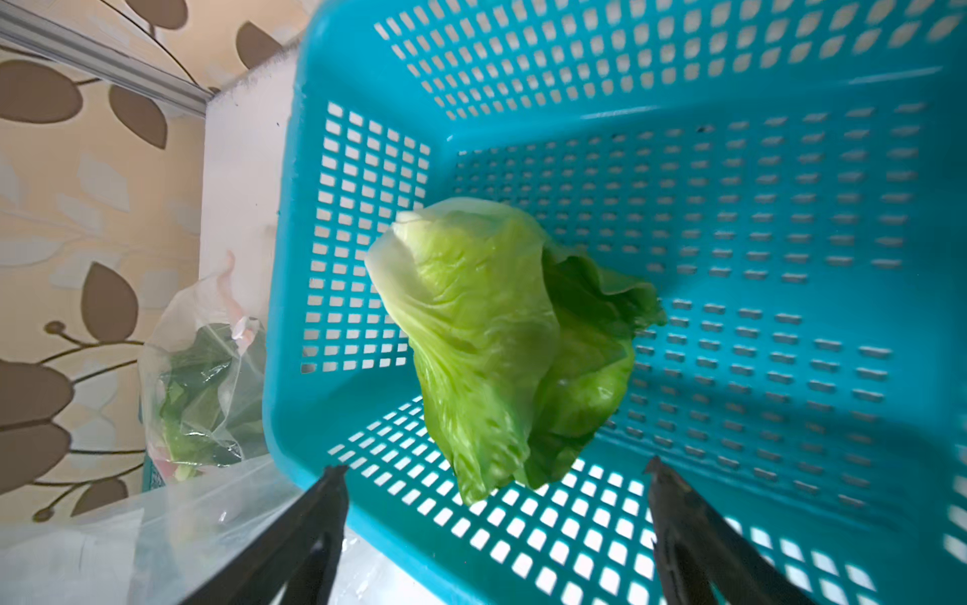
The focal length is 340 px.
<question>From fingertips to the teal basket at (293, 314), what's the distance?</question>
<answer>Approximately 7 inches.</answer>
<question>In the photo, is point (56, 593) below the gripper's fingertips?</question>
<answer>Yes.</answer>
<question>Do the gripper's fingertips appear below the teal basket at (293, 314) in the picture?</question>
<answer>Yes.</answer>
